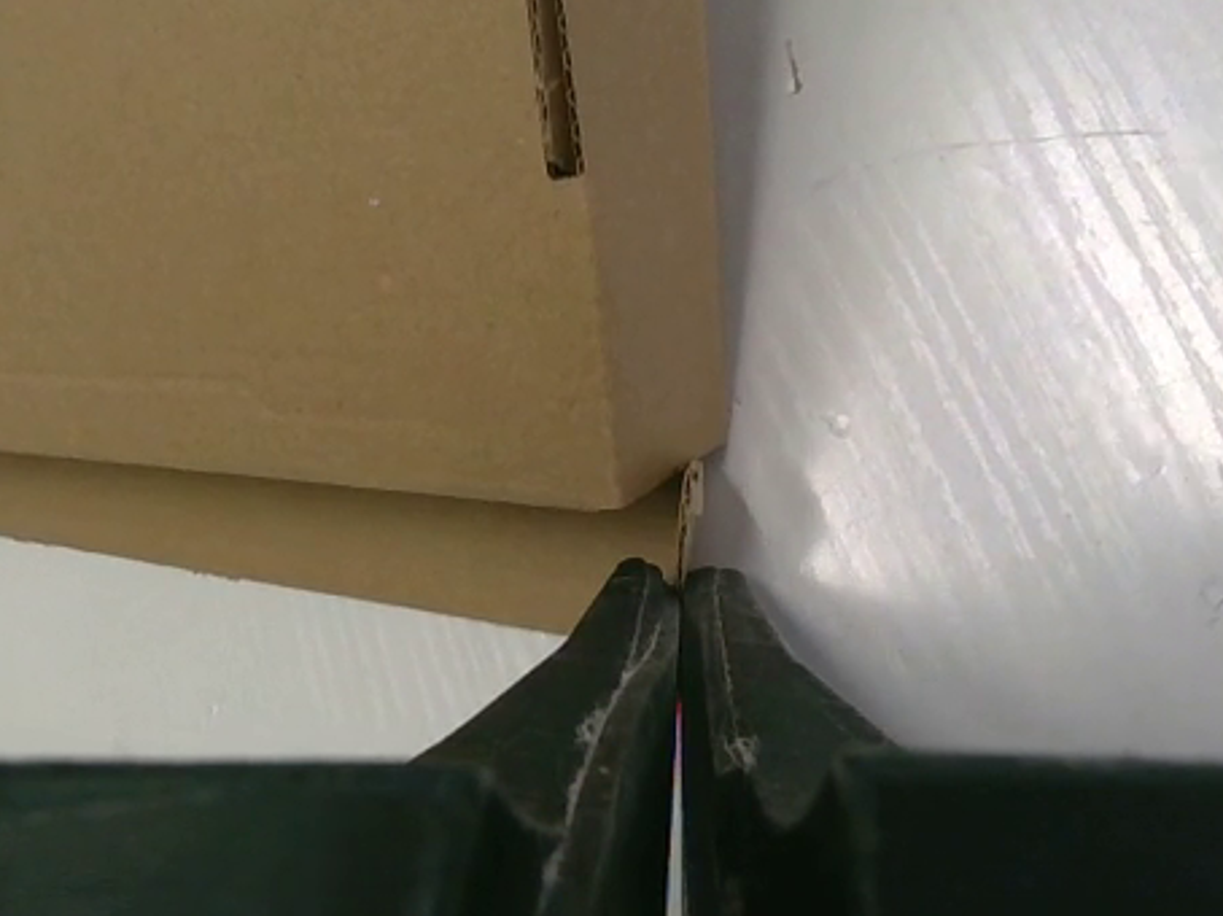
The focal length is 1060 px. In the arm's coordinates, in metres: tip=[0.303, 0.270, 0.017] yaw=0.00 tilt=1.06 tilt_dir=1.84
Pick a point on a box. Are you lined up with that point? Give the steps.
Box: pixel (281, 189)
Going straight down, the gripper lands at: (710, 591)
Error right in the picture ≈ -0.045 m
Error up in the picture ≈ 0.054 m
Picture right, in the arm's axes = (cos(yaw), sin(yaw)) = (cos(0.00), sin(0.00)) = (1.000, 0.000)
Picture up, in the arm's axes = (-sin(yaw), cos(yaw)) = (0.000, 1.000)
Move = error right · picture right + error up · picture up = -0.045 · (1.000, 0.000) + 0.054 · (0.000, 1.000) = (-0.045, 0.054) m
Goal = tip + move = (0.303, 0.270) + (-0.045, 0.054) = (0.258, 0.324) m
Length of the move = √((-0.045)² + 0.054²) = 0.070 m
Lined up (within 0.02 m)? 0.070 ≥ 0.02, so no
